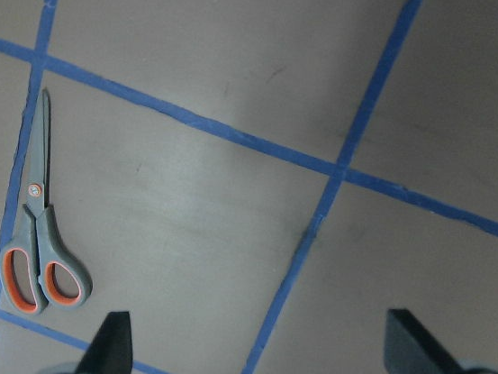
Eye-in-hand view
Should you shift left or right to be lined up with the scissors?
left
Depth of the scissors from the viewer? I need it in metres. Roughly is fine. Leave out the unit.
0.36
